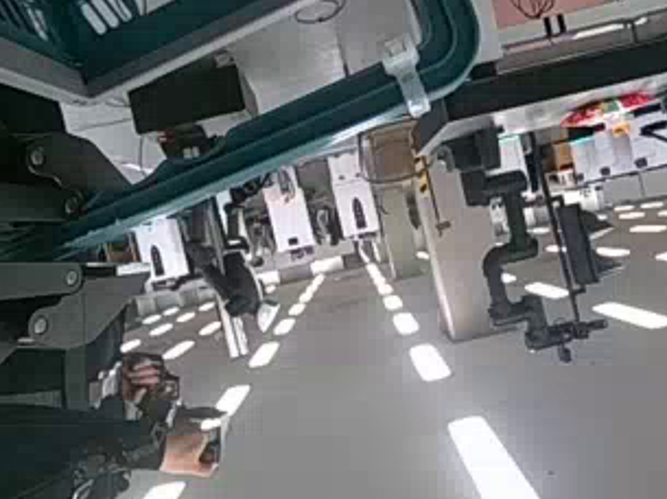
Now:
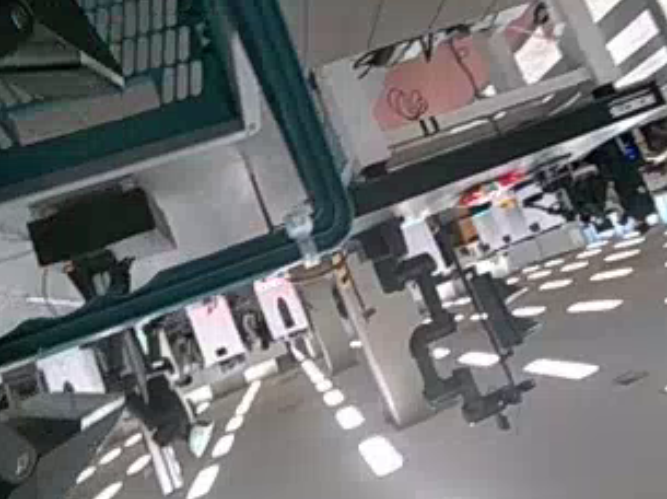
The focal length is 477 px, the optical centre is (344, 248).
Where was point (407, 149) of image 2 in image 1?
[523, 52]
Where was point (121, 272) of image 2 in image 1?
[208, 145]
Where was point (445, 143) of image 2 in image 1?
[568, 48]
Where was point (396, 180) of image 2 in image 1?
[505, 85]
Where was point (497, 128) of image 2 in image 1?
[636, 36]
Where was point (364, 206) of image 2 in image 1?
[464, 109]
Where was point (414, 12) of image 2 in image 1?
out of view
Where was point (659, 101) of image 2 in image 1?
out of view
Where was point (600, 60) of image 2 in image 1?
out of view
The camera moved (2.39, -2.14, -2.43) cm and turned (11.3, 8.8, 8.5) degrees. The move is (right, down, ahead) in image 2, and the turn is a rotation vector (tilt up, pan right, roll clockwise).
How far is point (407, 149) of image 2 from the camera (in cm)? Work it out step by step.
In image 1: (523, 52)
Lens distortion: small
Corrected for the turn = (523, 52) rotated by (-11.3, -8.8, -8.5) degrees = (415, 144)
Parallax in x = 415 - 407 = 8 px, too small to triangulate
Estimated depth ≈ 155.9 cm
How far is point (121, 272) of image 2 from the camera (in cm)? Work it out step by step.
In image 1: (208, 145)
Lens distortion: small
Corrected for the turn = (208, 145) rotated by (-11.3, -8.8, -8.5) degrees = (120, 265)
Parallax in y = 265 - 272 = -7 px, too small to triangulate
Estimated depth ≈ 252.2 cm
